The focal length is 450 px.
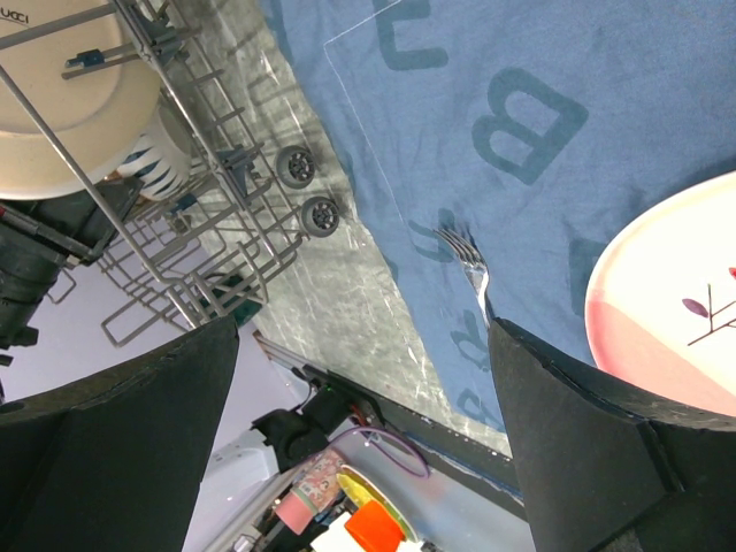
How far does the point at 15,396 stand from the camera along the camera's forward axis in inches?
27.54

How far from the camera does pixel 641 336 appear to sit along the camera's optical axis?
0.24 metres

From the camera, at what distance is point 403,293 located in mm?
405

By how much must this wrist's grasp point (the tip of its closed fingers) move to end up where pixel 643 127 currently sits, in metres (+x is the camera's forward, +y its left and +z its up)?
(0.034, -0.114, 0.079)

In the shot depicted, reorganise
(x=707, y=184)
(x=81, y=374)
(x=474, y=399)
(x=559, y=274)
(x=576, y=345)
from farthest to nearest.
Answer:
1. (x=81, y=374)
2. (x=474, y=399)
3. (x=576, y=345)
4. (x=559, y=274)
5. (x=707, y=184)

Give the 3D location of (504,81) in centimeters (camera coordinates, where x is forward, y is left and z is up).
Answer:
(21.3, -6.0, 9.2)

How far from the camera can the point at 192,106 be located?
19.07 inches

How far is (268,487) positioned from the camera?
98.1 centimetres

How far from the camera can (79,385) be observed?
0.09 metres

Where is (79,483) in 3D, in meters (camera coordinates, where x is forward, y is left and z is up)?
(0.073, 0.048, -0.034)

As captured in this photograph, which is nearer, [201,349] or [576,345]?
[201,349]

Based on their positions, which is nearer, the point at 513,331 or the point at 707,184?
the point at 513,331

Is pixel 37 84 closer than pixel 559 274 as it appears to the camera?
No

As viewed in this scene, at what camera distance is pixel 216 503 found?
23.55 inches

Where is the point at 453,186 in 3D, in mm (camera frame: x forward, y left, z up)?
(278, -47, 54)

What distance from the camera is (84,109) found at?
0.32m

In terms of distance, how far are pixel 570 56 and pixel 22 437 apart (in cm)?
21.2

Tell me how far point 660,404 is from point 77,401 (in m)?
0.10

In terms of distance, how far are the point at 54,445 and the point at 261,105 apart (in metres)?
0.37

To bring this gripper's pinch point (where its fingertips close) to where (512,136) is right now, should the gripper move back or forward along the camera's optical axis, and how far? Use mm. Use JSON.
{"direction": "forward", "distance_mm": 79}

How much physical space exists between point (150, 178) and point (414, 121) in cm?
34.0

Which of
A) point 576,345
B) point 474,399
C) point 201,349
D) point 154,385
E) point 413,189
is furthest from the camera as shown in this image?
point 474,399

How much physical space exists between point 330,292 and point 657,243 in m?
0.38

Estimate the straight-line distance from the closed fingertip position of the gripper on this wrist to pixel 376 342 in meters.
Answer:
0.38

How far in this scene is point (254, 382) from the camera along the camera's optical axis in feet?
3.15

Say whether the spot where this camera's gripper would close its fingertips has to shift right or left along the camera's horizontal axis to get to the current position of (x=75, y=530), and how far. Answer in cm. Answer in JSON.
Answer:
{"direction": "left", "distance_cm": 4.5}

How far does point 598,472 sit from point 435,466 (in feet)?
1.96
